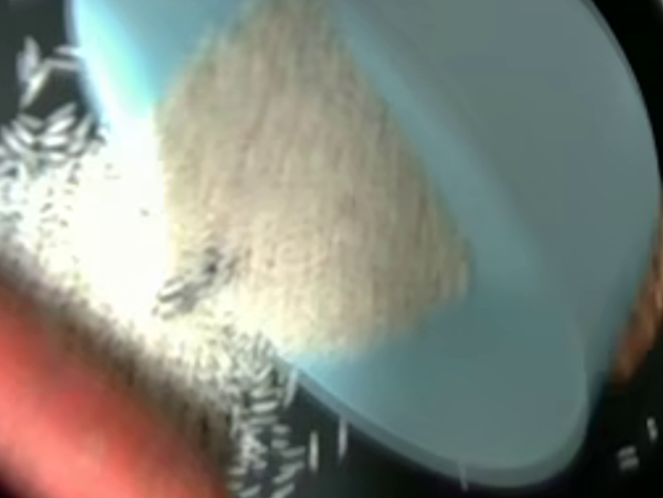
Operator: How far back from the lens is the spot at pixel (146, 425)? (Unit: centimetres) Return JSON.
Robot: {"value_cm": 20.0}
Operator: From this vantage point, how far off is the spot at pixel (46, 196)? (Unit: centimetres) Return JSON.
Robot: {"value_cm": 20.5}
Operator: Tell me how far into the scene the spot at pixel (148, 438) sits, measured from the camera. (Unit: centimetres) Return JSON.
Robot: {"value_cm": 19.8}
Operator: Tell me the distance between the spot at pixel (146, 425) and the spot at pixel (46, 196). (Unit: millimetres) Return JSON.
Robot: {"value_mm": 55}
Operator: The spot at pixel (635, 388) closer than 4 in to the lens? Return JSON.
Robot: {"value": false}
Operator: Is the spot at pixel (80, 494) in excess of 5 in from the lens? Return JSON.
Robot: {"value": true}
